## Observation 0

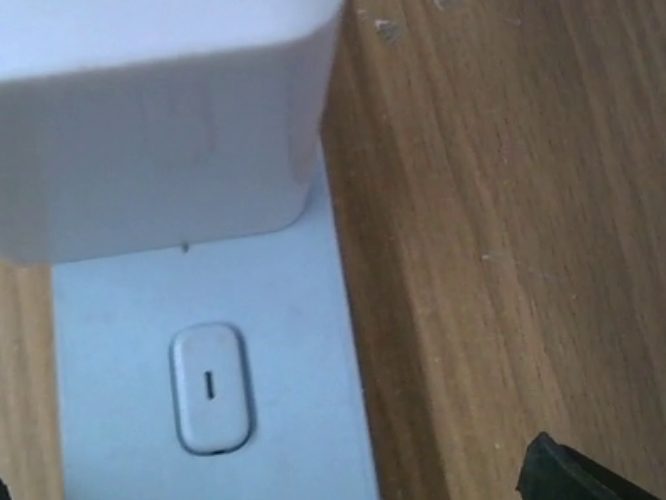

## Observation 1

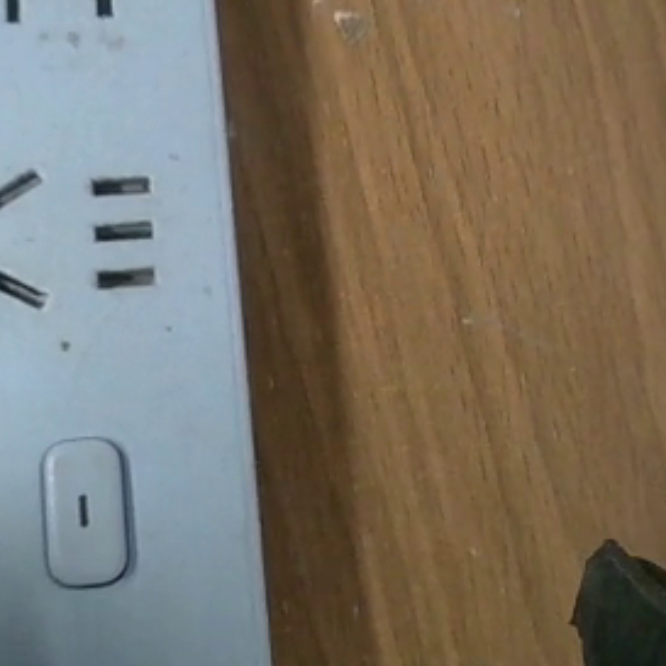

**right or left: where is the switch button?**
left

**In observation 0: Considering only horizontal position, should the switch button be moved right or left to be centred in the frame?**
right

